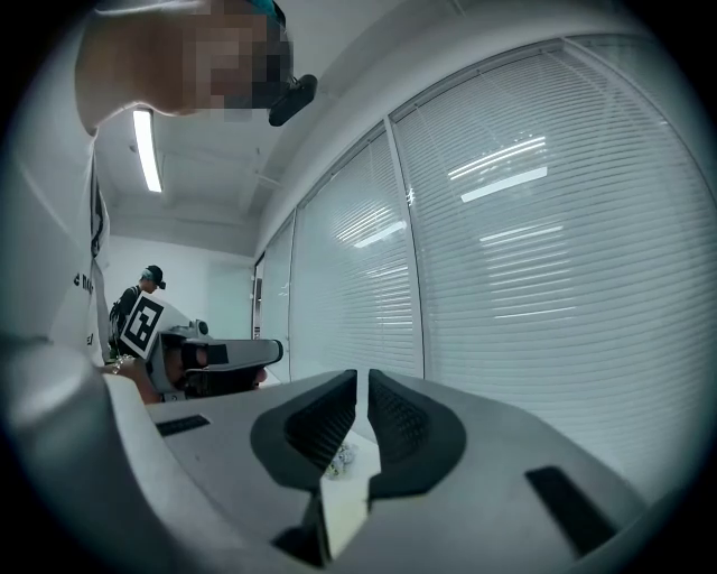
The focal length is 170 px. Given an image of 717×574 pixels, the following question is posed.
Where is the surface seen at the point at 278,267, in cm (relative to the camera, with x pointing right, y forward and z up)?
(-86.3, 168.4, 17.9)

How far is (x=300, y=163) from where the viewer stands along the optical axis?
1.709 metres

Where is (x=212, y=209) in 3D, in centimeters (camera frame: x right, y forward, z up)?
(-290.2, 253.4, 148.0)

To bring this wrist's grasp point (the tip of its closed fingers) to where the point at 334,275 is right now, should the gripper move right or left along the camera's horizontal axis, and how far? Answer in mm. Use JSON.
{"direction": "left", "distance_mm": 131}

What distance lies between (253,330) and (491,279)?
3355 millimetres

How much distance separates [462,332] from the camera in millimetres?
426

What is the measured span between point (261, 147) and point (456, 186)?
2.444 metres

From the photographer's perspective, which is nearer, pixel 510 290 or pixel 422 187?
pixel 510 290

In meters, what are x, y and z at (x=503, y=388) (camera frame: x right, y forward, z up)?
(0.368, 0.314, -0.267)

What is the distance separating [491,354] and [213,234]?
3.942 meters

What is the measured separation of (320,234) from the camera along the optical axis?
1091 millimetres

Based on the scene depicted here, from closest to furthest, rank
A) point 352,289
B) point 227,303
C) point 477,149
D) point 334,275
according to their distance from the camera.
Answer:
point 477,149 < point 352,289 < point 334,275 < point 227,303

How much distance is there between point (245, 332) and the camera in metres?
2.633

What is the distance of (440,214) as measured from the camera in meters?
0.513

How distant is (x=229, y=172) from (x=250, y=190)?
46.9 centimetres

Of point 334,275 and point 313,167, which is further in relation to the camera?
point 313,167

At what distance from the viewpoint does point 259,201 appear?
282.3cm

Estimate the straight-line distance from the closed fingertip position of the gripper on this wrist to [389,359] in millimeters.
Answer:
545

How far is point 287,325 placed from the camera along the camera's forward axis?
51.70 inches

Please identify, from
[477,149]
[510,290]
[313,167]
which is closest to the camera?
[510,290]

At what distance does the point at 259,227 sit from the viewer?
2.991 m

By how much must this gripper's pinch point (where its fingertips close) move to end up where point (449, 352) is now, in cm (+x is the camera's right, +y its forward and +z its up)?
(27.0, 33.5, -14.7)

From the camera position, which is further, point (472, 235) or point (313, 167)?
point (313, 167)

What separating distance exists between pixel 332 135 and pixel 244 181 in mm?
1923

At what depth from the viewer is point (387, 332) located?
61.7 centimetres

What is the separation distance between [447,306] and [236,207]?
3957 millimetres

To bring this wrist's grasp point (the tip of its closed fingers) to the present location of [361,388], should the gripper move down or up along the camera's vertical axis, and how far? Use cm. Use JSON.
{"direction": "down", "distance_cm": 39.7}
